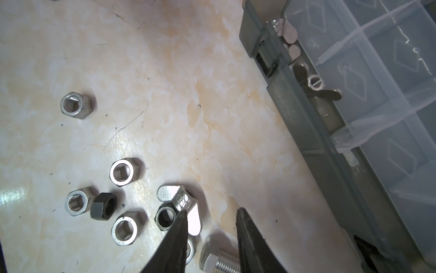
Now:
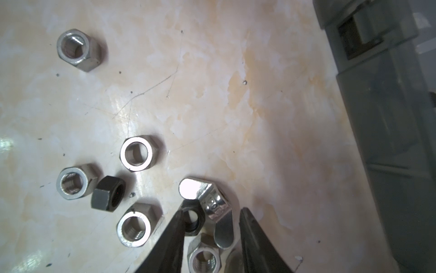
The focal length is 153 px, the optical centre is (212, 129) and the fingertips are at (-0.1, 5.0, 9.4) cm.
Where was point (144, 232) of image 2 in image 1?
[132, 232]
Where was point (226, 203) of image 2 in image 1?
[192, 199]
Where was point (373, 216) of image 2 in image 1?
[317, 193]
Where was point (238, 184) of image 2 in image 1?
[204, 184]
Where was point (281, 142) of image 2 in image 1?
[233, 146]
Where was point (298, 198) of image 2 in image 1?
[253, 187]
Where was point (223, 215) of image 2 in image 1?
[190, 209]
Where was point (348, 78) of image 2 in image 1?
[272, 90]
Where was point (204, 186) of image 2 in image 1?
[175, 189]
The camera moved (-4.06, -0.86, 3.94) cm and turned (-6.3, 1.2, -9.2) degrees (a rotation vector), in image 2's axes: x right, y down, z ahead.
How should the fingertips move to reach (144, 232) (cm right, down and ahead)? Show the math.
Same point in image 1: (132, 232)
Lens distortion: small
With the camera's turn undone = (132, 232) rotated by (6.3, -1.2, 9.2) degrees = (119, 197)
Parallax in y = 197 - 232 = -35 px
Pixels from centre = 197 - 129 = 68 px
Depth = (focal length × move down - pixels from centre × move ahead) / parallax = (153 × (-0.86) - 68 × 3.94) / (-35) = (-131.58 - 267.92) / (-35) = -399.5 / (-35) = 11.4 cm
Right of the camera ≈ -5.1 cm
Down from the camera ≈ 7.2 cm
From the fingertips = (right, down, depth) - fingertips = (-5.1, 7.2, 11.4) - (-0.1, 5.0, 9.4) = (-5.0, 2.2, 2.0) cm
Would closing now pinch that exact spot? no
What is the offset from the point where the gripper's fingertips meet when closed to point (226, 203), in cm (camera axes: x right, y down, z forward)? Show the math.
Same point in image 1: (192, 199)
Lens distortion: small
With the camera's turn undone = (192, 199) rotated by (6.3, -1.2, 9.2) degrees = (180, 176)
Parallax in x = 180 - 226 = -46 px
Pixels from centre = 180 - 212 = -32 px
Depth = (focal length × move right - pixels from centre × move ahead) / parallax = (153 × (-4.06) - (-32) × 3.94) / (-46) = (-621.18 - (-126.08)) / (-46) = -495.1 / (-46) = 10.8 cm
Right of the camera ≈ 1.0 cm
Down from the camera ≈ 4.9 cm
From the fingertips = (right, down, depth) - fingertips = (1.0, 4.9, 10.8) - (-0.1, 5.0, 9.4) = (1.1, -0.1, 1.4) cm
Would closing now pinch that exact spot? maybe
